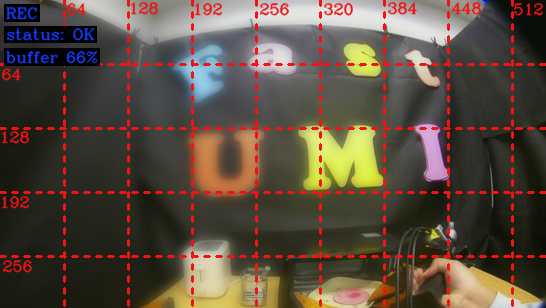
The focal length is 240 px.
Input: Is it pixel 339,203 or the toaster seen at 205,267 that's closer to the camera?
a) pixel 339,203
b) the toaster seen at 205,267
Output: b) the toaster seen at 205,267
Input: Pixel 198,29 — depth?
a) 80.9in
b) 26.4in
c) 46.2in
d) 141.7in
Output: c) 46.2in
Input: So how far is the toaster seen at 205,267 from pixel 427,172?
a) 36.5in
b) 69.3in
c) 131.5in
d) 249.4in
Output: a) 36.5in
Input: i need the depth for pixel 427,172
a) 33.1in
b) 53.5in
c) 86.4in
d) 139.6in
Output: a) 33.1in
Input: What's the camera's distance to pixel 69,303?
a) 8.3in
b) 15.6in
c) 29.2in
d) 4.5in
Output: b) 15.6in
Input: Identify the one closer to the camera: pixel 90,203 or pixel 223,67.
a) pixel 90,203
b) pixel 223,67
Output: a) pixel 90,203
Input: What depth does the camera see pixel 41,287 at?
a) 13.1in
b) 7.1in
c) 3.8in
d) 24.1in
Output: a) 13.1in
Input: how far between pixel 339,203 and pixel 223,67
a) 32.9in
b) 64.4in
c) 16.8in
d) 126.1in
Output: a) 32.9in
